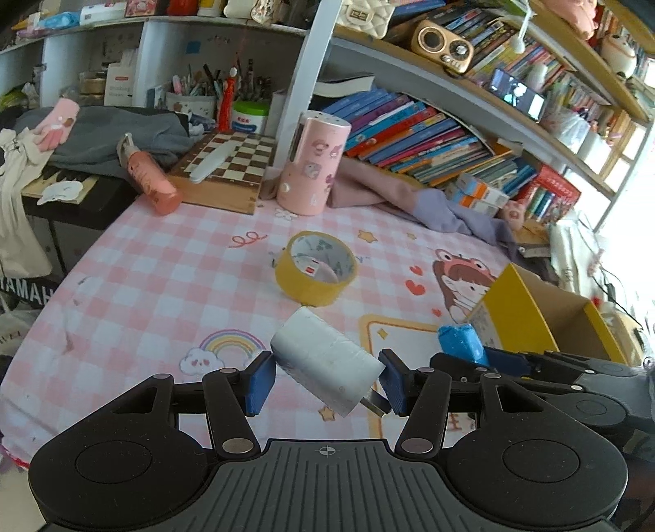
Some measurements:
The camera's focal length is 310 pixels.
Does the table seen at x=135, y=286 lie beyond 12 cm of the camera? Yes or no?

Yes

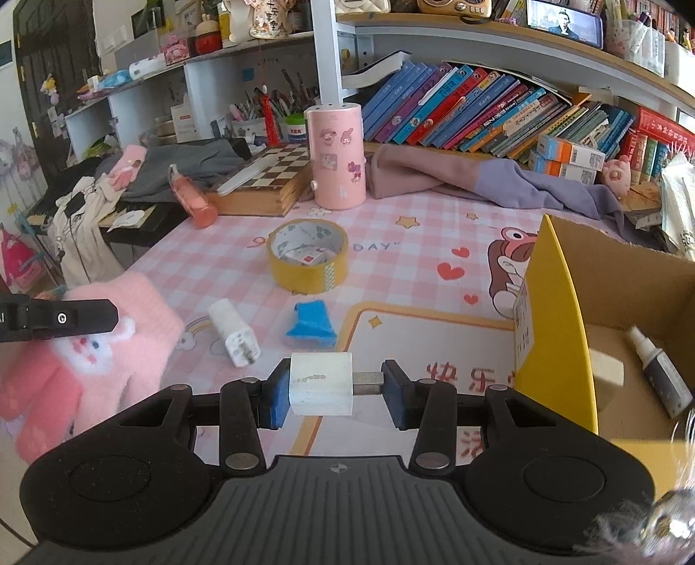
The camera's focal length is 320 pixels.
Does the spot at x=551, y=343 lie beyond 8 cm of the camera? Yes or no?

Yes

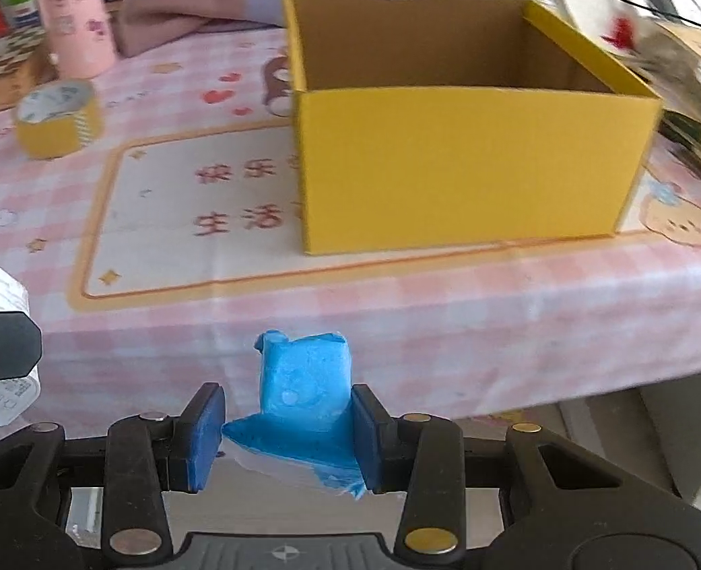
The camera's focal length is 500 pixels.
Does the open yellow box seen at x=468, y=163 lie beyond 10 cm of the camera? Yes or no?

Yes

